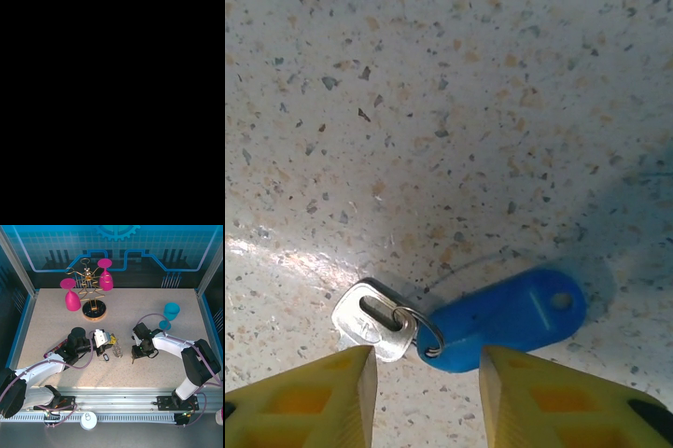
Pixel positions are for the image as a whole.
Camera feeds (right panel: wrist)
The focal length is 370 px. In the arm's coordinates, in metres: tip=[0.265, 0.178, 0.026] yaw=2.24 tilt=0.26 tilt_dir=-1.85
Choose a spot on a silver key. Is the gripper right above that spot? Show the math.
Silver key: pixel (370, 322)
Going straight down, the gripper lands at: (434, 337)
Error right in the image ≈ -0.020 m
Error up in the image ≈ 0.002 m
Image right, in the arm's axes = (cos(yaw), sin(yaw)) = (cos(2.24), sin(2.24)) = (-0.620, 0.784)
Image up, in the arm's axes = (-sin(yaw), cos(yaw)) = (-0.784, -0.620)
Move = error right × image right + error up × image up = -0.020 × (-0.620, 0.784) + 0.002 × (-0.784, -0.620) = (0.011, -0.017) m
Target = tip + move = (0.265, 0.178) + (0.011, -0.017) = (0.276, 0.161) m
Distance to move = √(0.011² + (-0.017)²) = 0.02025 m
Lined up (within 0.02 m)? 0.02025 ≥ 0.02, so no
